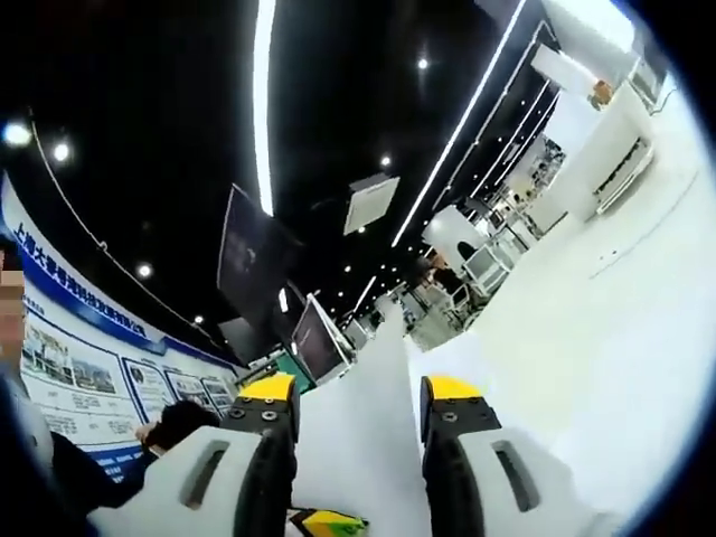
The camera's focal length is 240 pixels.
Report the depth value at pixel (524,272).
65.1 centimeters
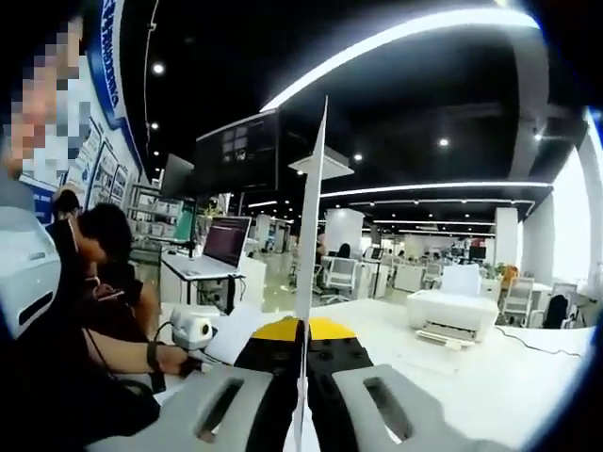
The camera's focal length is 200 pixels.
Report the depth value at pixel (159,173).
447.0 centimeters
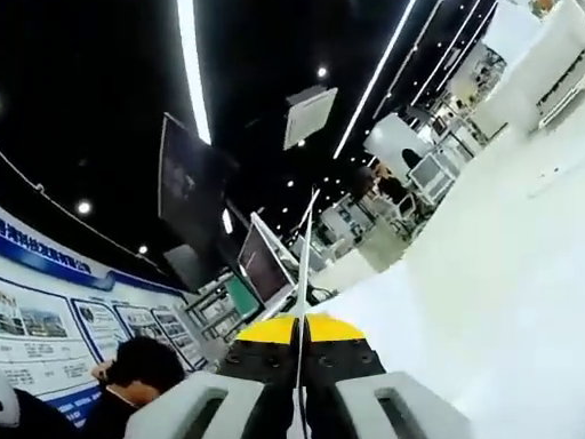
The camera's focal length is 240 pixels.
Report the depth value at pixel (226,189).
75.4 centimeters
